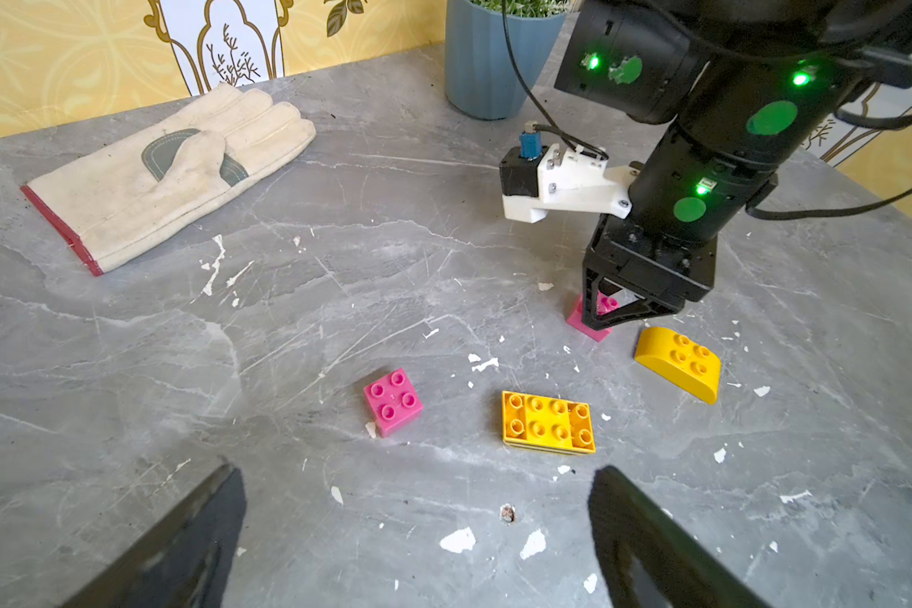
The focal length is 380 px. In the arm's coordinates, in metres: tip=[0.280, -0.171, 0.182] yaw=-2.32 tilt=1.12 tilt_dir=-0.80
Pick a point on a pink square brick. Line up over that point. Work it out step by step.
Pink square brick: at (391, 401)
Going straight down, the gripper lands at: (380, 541)
Gap right in the image ≈ 0.004 m
Gap up in the image ≈ 0.073 m
Image right, in the arm's axes = (cos(yaw), sin(yaw)) = (cos(-2.32), sin(-2.32)) = (-0.681, -0.732)
Image up, in the arm's axes = (-sin(yaw), cos(yaw)) = (0.732, -0.681)
Move = gap right · image right + gap up · image up = 0.004 · (-0.681, -0.732) + 0.073 · (0.732, -0.681) = (0.051, -0.053) m
Target = tip + move = (0.280, -0.171) + (0.051, -0.053) = (0.331, -0.224) m
Distance to move = √(0.051² + (-0.053)²) = 0.074 m
Lined up before the move (within 0.02 m)? 0.074 ≥ 0.02, so no
